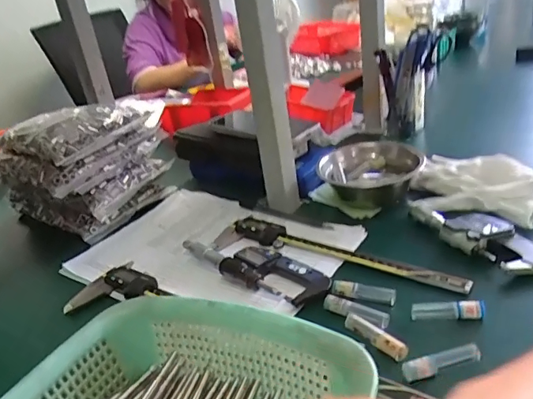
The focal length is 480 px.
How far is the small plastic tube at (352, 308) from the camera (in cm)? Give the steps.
Edge pixels: (324, 301), (389, 322)
Real size: about 6.0 cm
Apparent size = sqrt((389 - 324)^2 + (322 - 301)^2) = 68 px
Depth = focal length * real size / apparent size = 480 * 6.0 / 68 = 42.4 cm
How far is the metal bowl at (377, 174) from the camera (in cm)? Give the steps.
Edge pixels: (317, 167), (422, 167)
Real size: about 13.0 cm
Apparent size = 422 - 317 = 105 px
Depth = focal length * real size / apparent size = 480 * 13.0 / 105 = 59.4 cm
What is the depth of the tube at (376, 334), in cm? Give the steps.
Edge pixels: (346, 317), (406, 356)
Real size: about 5.9 cm
Apparent size = sqrt((406 - 346)^2 + (356 - 317)^2) = 72 px
Depth = focal length * real size / apparent size = 480 * 5.9 / 72 = 39.3 cm
